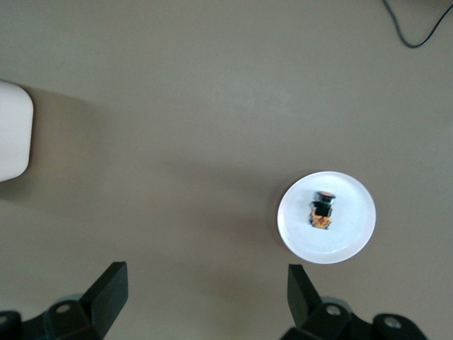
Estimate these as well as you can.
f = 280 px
For the plate seen at [333, 244], the width is 7.4 inches.
